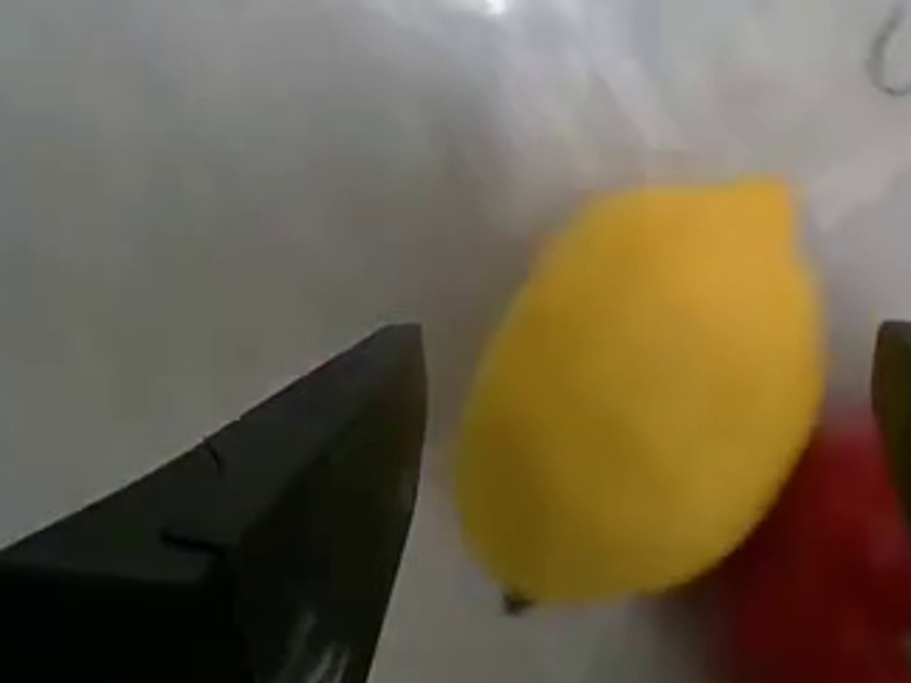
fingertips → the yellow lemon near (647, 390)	0.8cm
